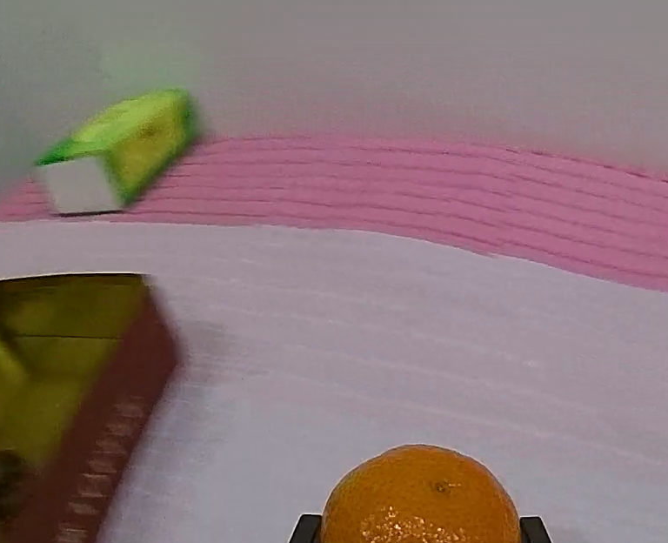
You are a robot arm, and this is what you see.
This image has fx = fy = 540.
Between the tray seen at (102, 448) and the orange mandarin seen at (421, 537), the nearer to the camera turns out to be the orange mandarin.
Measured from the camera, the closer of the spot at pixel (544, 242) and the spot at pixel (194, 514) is the spot at pixel (194, 514).
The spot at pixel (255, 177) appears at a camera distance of 42.6 cm.
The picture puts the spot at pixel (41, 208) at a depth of 48.6 cm.
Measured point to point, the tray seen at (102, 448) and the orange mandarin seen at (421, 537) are 16.4 cm apart.
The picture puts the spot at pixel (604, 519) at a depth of 16.3 cm.
